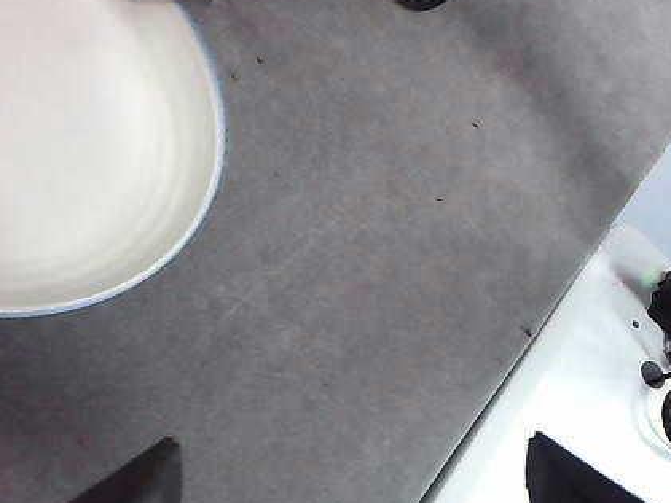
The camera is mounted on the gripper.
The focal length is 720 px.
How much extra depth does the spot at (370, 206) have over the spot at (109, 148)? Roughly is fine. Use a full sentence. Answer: The camera's distance to the spot at (370, 206) is greater than its distance to the spot at (109, 148) by 13 cm.
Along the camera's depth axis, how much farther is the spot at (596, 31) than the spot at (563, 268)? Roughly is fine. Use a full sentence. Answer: The range offset of the spot at (596, 31) beyond the spot at (563, 268) is 15 cm.
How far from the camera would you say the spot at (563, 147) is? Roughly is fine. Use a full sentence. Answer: The camera sees the spot at (563, 147) at a depth of 57 cm.
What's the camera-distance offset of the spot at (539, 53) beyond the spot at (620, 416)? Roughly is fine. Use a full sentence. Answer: The camera's distance to the spot at (539, 53) is greater than its distance to the spot at (620, 416) by 14 cm.
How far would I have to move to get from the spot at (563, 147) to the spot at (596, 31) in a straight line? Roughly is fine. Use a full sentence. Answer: The distance from the spot at (563, 147) to the spot at (596, 31) is 16 cm.
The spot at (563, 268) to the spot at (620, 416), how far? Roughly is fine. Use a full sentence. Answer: The spot at (563, 268) and the spot at (620, 416) are 11 cm apart.
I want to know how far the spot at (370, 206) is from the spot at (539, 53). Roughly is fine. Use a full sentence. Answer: Between the spot at (370, 206) and the spot at (539, 53), the distance is 25 cm.
